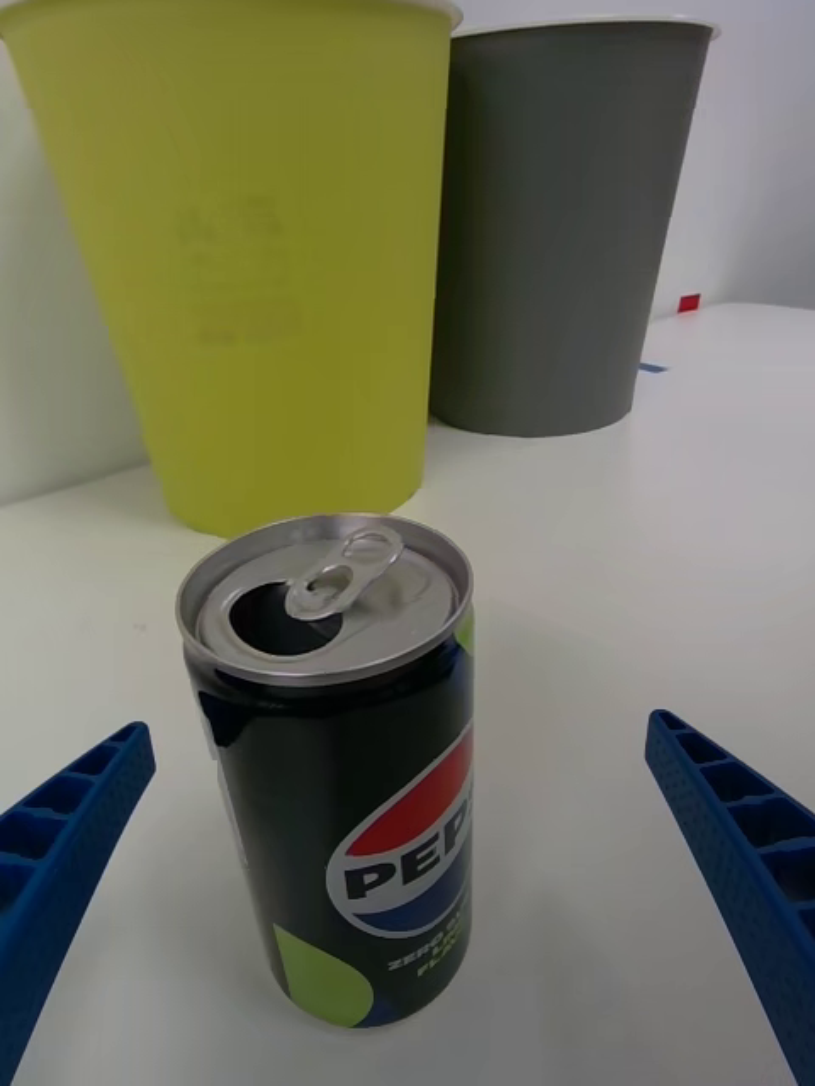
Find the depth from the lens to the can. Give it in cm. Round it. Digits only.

11

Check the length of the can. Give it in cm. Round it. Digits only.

11

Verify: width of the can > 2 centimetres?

Yes

